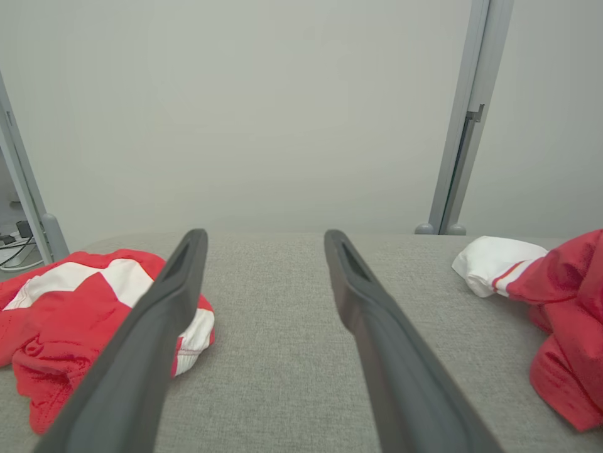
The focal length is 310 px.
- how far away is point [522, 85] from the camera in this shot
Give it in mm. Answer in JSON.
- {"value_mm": 593}
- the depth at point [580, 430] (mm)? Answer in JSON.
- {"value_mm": 185}
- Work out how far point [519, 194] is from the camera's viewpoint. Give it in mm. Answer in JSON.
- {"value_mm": 693}
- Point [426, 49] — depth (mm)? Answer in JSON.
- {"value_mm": 569}
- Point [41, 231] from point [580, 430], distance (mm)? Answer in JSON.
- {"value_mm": 1162}
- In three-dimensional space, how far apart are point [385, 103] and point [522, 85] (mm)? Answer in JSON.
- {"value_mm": 251}
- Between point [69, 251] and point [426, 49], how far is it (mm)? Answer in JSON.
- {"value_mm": 998}
